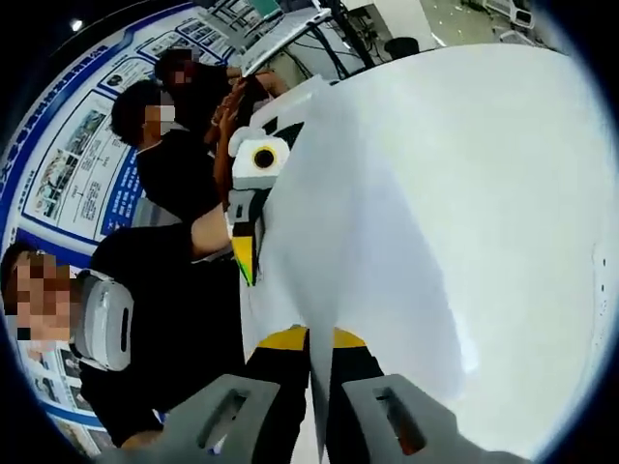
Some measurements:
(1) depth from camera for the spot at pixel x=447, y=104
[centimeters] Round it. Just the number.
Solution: 20
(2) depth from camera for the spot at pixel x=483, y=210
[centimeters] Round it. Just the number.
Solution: 16
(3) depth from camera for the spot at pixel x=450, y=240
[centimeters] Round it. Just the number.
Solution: 18
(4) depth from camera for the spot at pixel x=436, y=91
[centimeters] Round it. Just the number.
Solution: 22
